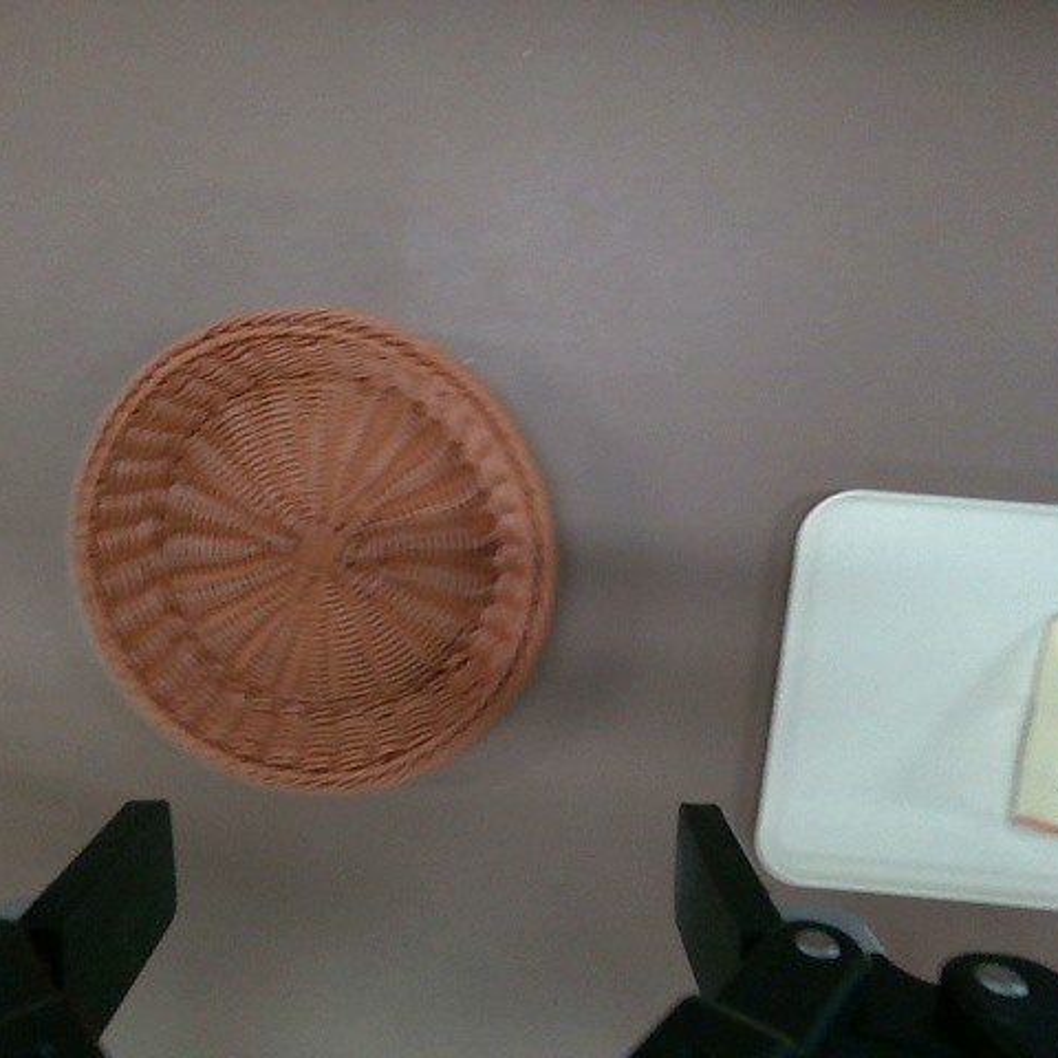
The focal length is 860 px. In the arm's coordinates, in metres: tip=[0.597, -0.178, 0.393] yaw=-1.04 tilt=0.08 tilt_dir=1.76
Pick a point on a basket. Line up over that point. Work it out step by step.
Basket: at (316, 560)
Going straight down, the gripper lands at: (515, 547)
Offset right in the picture ≈ -0.128 m
Offset up in the picture ≈ -0.013 m
Picture right, in the arm's axes = (cos(yaw), sin(yaw)) = (cos(-1.04), sin(-1.04)) = (0.506, -0.862)
Picture up, in the arm's axes = (-sin(yaw), cos(yaw)) = (0.862, 0.506)
Move = offset right * picture right + offset up * picture up = -0.128 * (0.506, -0.862) + (-0.013) * (0.862, 0.506) = (-0.076, 0.104) m
New position = tip + move = (0.597, -0.178) + (-0.076, 0.104) = (0.521, -0.074) m
Distance to move = sqrt((-0.076)^2 + 0.104^2) = 0.129 m
Lined up to begin with (within 0.02 m)? 0.129 >= 0.02, so no
